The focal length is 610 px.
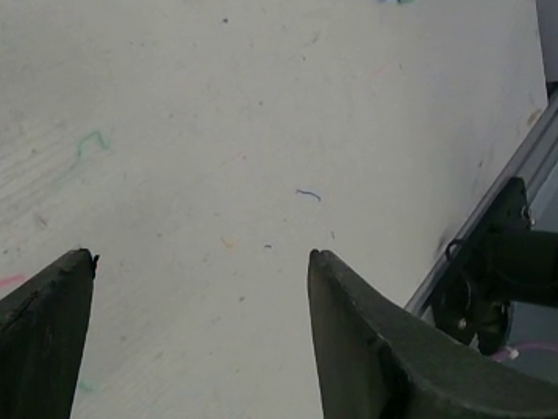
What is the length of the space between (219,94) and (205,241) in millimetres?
72

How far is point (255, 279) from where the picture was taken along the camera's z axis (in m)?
0.328

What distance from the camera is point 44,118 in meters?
0.222

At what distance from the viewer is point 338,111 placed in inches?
14.78

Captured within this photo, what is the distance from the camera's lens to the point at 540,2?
0.693 metres

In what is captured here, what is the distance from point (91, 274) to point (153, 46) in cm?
14.4

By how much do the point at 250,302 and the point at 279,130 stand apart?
9.3 cm

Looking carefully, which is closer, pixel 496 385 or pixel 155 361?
pixel 496 385

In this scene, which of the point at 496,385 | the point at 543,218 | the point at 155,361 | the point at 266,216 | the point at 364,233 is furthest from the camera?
the point at 543,218

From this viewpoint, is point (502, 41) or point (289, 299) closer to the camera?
point (289, 299)

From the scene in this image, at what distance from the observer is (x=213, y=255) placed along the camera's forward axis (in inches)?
11.86

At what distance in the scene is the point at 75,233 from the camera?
23.9cm

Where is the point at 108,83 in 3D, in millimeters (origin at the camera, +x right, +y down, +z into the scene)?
(-70, -52, 243)

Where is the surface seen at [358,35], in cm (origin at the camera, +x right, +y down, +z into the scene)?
(5.1, -11.2, 38.6)

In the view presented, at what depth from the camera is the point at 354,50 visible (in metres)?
0.383

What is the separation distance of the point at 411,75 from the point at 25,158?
1.008ft

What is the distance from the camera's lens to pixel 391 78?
421 millimetres

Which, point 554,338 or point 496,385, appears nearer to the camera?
point 496,385

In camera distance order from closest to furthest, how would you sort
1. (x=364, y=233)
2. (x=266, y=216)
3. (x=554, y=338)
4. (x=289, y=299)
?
(x=266, y=216)
(x=289, y=299)
(x=364, y=233)
(x=554, y=338)

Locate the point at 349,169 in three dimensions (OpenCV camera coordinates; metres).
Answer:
(0.044, -0.026, 0.389)

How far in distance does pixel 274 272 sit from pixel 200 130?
96 mm

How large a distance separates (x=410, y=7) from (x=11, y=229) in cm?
32.9

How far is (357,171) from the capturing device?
0.398m
